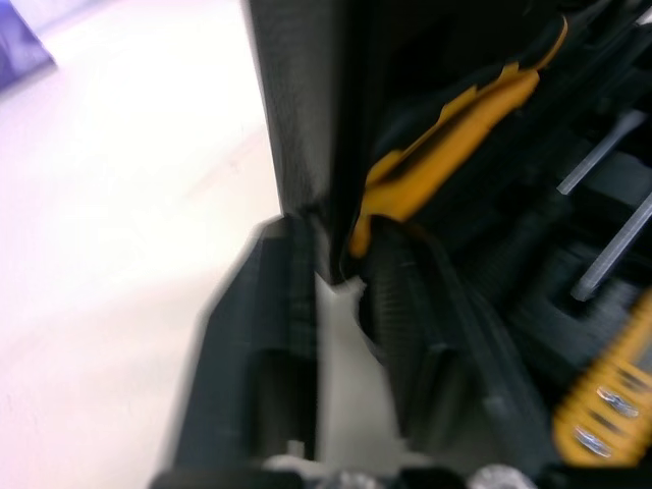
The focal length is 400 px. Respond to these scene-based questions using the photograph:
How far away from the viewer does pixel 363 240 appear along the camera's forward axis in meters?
0.086

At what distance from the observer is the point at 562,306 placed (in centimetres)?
11.1

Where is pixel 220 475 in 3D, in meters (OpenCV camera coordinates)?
(-0.014, 0.030, 0.051)

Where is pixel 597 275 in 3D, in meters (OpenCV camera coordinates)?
(0.079, 0.009, 0.115)

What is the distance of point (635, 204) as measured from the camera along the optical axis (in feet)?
0.412

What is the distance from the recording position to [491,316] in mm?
67

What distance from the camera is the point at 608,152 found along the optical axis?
0.137 metres

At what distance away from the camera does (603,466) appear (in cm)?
5.3

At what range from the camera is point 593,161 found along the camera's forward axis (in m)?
0.135

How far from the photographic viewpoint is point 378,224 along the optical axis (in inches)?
3.26

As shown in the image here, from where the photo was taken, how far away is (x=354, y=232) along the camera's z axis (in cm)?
8.5

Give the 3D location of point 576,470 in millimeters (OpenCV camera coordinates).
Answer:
(33, 30, 52)
